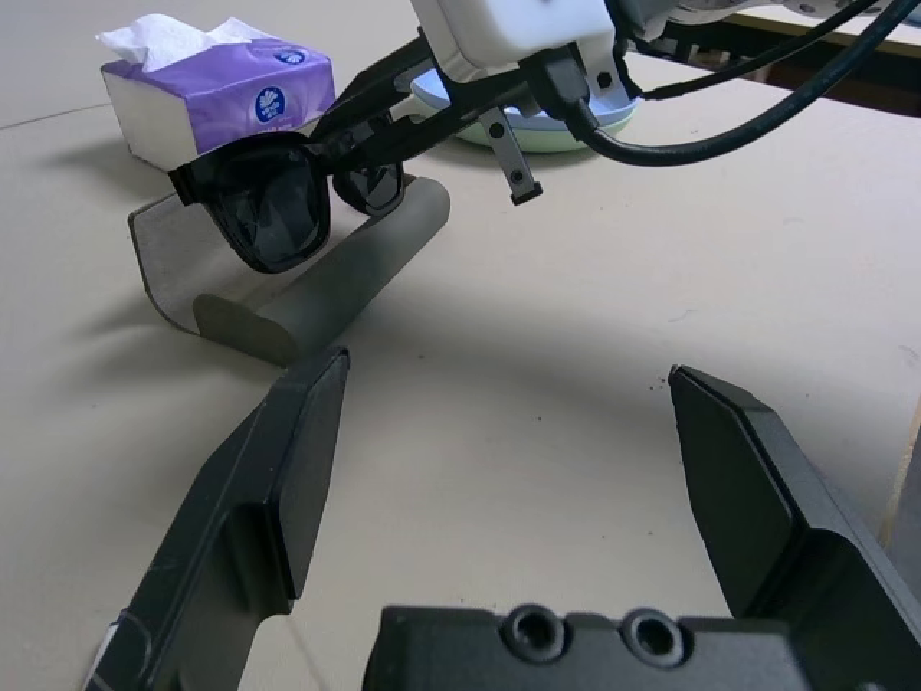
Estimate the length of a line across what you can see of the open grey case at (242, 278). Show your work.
Actual size ≈ 13.3 cm
Opposite edges: (144, 287), (405, 265)
Size in pixels = sqrt((405 - 144)^2 + (287 - 265)^2) = 262 px
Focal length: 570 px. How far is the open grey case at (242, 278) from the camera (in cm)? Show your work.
Distance from the camera = focal length * actual size / size in pixels = 570 * 13.3 / 262 = 28.9 cm
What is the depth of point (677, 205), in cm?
40.6
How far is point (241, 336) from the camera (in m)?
0.260
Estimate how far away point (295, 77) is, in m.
0.384
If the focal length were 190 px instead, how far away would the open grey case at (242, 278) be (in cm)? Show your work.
Distance from the camera = focal length * actual size / size in pixels = 190 * 13.3 / 262 = 9.6 cm
